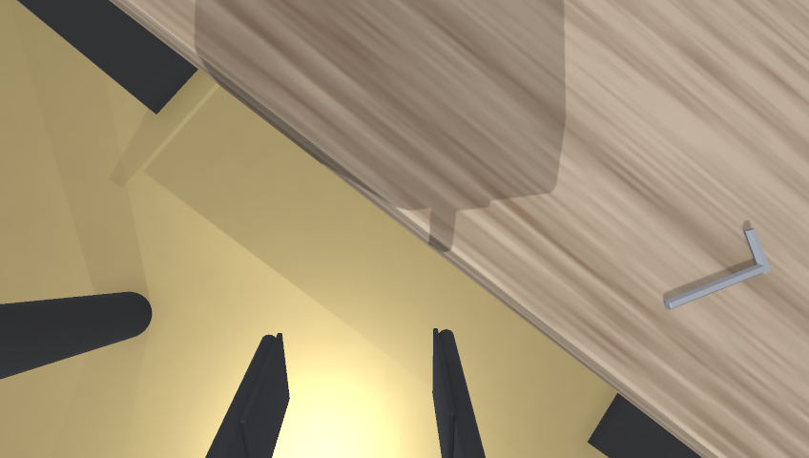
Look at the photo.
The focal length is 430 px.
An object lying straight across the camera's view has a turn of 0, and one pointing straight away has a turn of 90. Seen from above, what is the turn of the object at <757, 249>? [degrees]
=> about 19 deg
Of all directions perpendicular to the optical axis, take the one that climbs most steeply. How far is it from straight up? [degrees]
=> about 81 deg
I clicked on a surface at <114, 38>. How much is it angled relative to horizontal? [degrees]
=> about 90 deg
